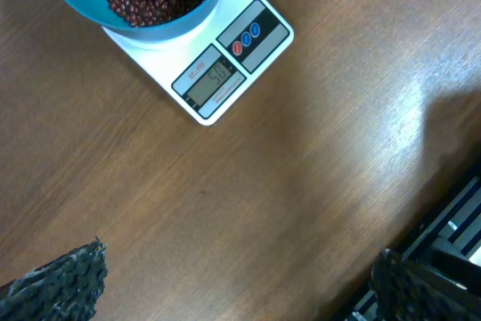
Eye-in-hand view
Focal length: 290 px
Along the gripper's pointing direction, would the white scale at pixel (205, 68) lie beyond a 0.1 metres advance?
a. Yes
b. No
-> a. Yes
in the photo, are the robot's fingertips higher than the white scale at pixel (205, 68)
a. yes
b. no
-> b. no
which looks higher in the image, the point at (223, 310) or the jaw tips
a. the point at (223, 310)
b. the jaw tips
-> b. the jaw tips
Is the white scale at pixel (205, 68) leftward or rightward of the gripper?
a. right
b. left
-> b. left
